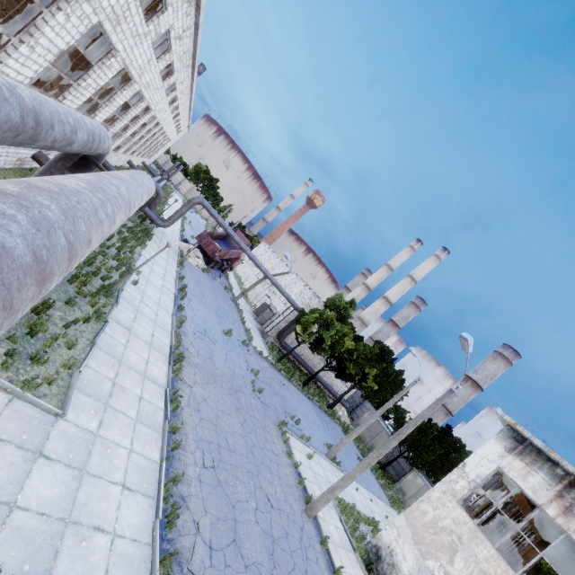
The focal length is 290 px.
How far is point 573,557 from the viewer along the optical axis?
70.9 feet

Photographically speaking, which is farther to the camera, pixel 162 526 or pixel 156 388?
pixel 156 388

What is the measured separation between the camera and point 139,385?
9.76m

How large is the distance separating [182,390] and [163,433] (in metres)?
2.72

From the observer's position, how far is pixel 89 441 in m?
6.89

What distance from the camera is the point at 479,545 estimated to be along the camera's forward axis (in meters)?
12.2

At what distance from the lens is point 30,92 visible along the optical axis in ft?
8.89

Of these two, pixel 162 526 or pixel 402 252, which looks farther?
pixel 402 252

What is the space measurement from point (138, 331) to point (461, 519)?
1670 centimetres

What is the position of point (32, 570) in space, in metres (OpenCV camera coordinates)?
(-4.06, 4.52, 4.58)

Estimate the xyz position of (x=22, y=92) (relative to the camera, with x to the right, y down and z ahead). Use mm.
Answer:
(-2335, -1724, 2537)

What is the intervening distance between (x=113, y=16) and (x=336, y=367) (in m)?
29.3

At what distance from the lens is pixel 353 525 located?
1576 cm

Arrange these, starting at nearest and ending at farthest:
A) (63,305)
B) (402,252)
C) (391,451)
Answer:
(63,305), (391,451), (402,252)

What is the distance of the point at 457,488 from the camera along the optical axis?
45.6ft

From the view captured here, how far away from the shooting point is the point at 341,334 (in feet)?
98.2

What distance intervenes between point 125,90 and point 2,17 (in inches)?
336

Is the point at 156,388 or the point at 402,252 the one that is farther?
the point at 402,252

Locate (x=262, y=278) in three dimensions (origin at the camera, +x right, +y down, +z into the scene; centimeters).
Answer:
(-278, -96, 3231)

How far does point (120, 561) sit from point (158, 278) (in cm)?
1504

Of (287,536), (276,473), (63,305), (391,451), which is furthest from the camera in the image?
(391,451)

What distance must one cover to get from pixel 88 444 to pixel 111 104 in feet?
55.1

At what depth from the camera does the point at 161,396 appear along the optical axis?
1030 cm
